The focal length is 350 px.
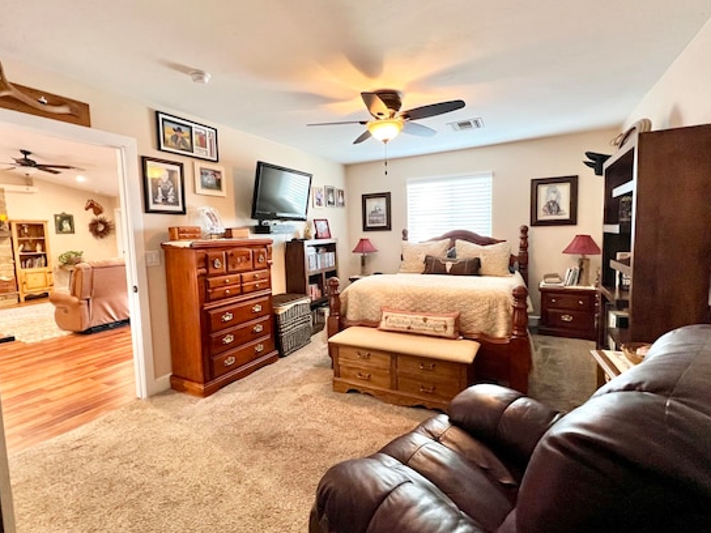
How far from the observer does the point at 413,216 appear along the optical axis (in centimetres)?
546

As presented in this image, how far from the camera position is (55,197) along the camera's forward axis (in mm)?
7811

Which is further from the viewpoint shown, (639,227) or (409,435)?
(639,227)

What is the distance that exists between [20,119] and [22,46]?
45cm

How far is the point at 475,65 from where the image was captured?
7.96ft

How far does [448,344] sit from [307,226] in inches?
107

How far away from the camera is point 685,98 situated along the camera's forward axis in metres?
2.28

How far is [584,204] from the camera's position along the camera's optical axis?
4.39 m

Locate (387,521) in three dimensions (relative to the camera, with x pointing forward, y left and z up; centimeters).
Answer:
(90, -8, -65)

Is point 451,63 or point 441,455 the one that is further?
point 451,63

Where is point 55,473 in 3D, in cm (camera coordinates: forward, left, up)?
(203, 175, -120)

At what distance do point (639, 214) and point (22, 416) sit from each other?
14.6ft

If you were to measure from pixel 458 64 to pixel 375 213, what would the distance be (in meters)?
3.41

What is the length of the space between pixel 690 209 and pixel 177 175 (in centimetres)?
368

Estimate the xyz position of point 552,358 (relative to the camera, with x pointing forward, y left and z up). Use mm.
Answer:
(3584, -1991, -926)

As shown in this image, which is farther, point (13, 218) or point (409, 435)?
point (13, 218)

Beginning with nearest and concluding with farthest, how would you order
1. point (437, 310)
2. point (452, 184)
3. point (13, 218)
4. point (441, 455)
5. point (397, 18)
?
point (441, 455)
point (397, 18)
point (437, 310)
point (452, 184)
point (13, 218)

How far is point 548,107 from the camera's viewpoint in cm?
335

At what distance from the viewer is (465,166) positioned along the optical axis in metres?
5.01

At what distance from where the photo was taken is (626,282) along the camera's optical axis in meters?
2.64

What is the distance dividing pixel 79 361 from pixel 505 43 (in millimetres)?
4952

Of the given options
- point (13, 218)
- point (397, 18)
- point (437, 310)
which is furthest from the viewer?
point (13, 218)

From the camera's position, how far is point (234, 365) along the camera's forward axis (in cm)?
322
